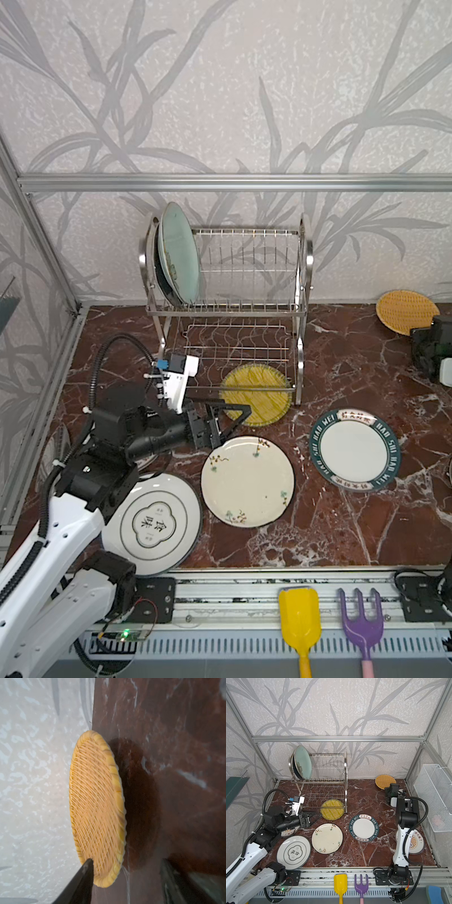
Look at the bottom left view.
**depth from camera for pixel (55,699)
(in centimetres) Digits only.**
20.2

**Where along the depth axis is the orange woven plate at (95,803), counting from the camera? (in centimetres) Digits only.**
16.6

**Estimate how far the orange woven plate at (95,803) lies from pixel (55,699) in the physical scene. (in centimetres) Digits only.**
16.2

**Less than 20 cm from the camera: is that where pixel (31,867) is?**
No.

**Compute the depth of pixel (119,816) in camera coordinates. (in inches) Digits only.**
3.9

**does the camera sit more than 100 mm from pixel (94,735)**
Yes.

